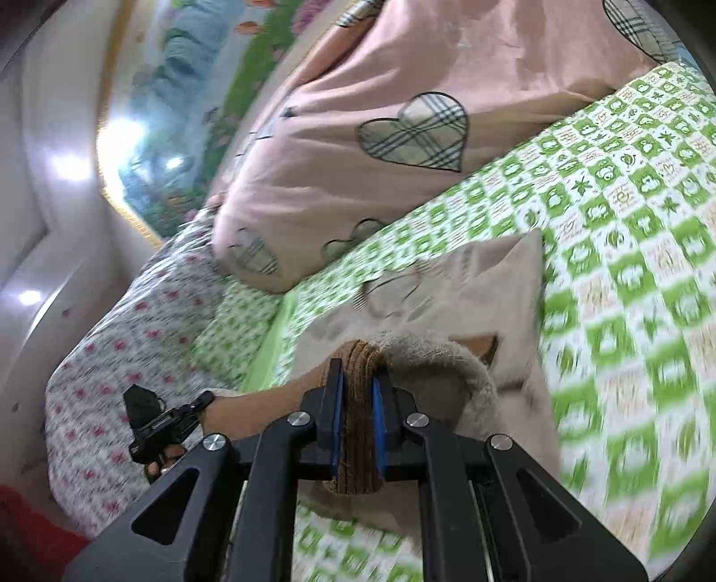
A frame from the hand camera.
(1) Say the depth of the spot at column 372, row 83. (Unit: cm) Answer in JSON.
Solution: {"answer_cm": 39.3}
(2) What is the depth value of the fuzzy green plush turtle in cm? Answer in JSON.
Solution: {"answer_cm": null}
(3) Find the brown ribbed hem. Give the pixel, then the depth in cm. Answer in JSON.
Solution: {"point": [356, 452], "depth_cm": 10.0}
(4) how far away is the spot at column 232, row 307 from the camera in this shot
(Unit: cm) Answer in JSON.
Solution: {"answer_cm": 87.8}
